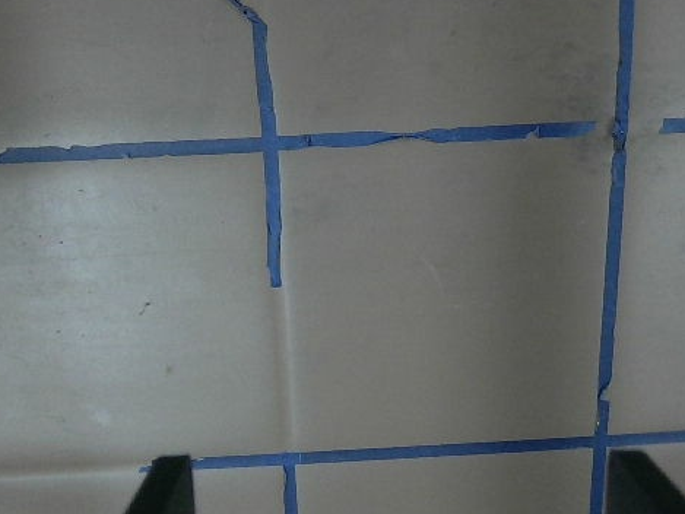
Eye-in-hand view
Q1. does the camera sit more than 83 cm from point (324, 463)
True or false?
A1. False.

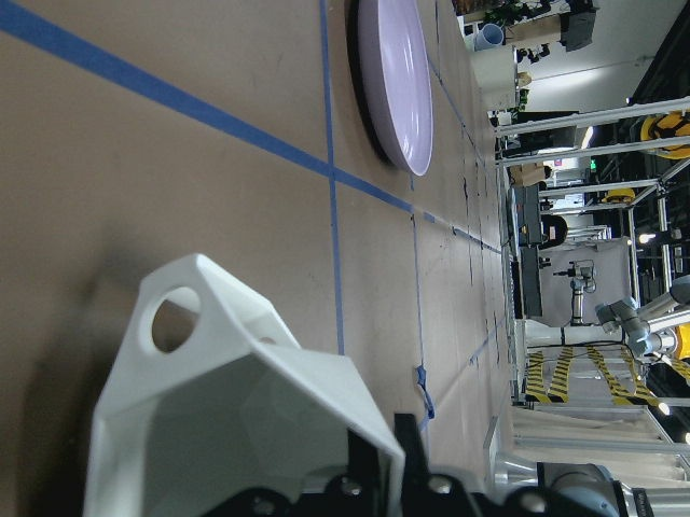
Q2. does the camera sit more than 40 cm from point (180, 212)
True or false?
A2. False.

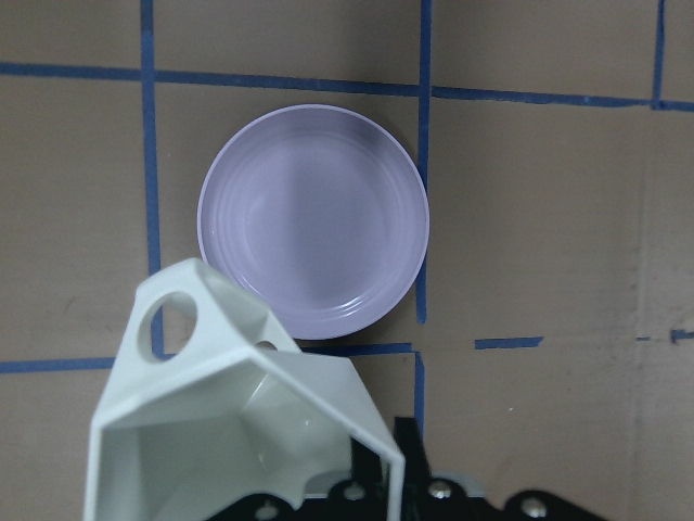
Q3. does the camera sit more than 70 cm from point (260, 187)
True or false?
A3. False.

